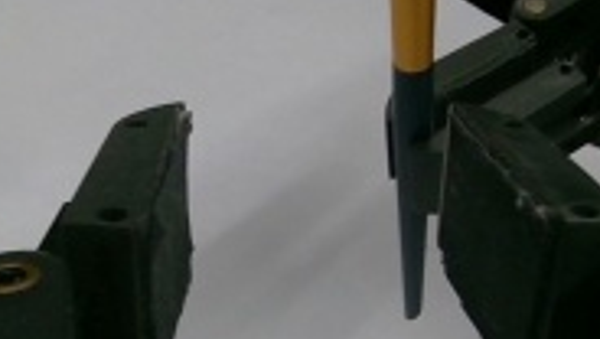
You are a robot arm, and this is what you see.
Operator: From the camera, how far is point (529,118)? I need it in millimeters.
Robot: around 153 mm
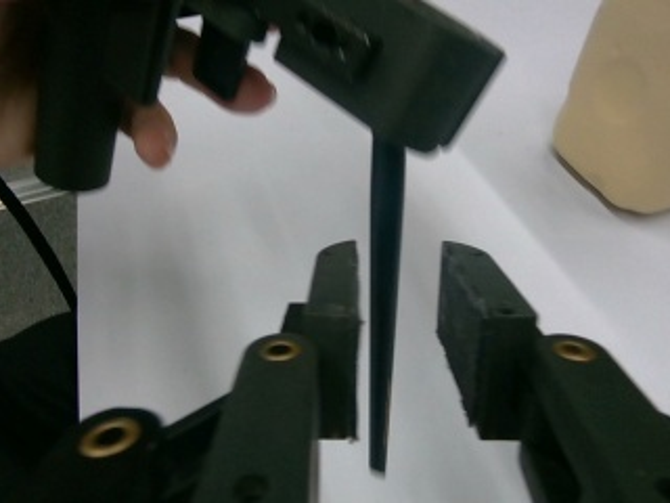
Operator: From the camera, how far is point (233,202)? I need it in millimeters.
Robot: around 273 mm
